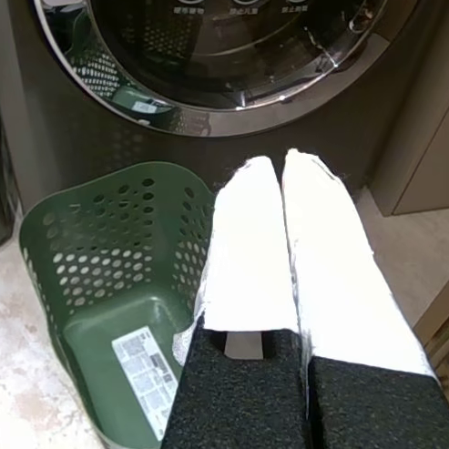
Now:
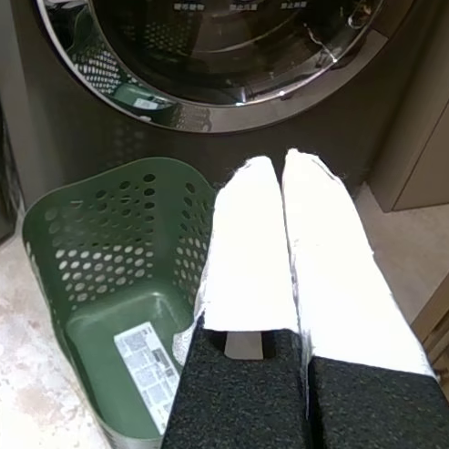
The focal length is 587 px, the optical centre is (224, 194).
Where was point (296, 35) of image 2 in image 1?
[296, 39]
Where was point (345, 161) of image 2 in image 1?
[345, 164]
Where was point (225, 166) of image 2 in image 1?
[224, 166]
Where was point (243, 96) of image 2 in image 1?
[243, 100]
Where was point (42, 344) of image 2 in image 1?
[39, 349]
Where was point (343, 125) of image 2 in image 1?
[344, 129]
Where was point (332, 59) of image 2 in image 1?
[333, 64]
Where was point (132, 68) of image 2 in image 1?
[131, 71]
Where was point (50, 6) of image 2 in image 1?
[48, 10]
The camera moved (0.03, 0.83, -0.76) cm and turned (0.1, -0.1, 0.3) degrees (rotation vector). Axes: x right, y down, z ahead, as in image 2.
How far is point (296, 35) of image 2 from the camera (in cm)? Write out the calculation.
Match in image 1: (296, 39)
Lens distortion: small
With the camera's turn undone = (296, 39) rotated by (-0.1, 0.1, -0.3) degrees = (296, 40)
Shift in y = 40 - 35 = 5 px, too small to triangulate
Depth by eye: about 83.8 cm
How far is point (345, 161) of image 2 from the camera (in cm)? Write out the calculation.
Match in image 1: (345, 164)
Lens distortion: small
With the camera's turn undone = (345, 164) rotated by (-0.1, 0.1, -0.3) degrees = (346, 164)
Shift in y = 164 - 161 = 3 px, too small to triangulate
Depth by eye: about 108.8 cm
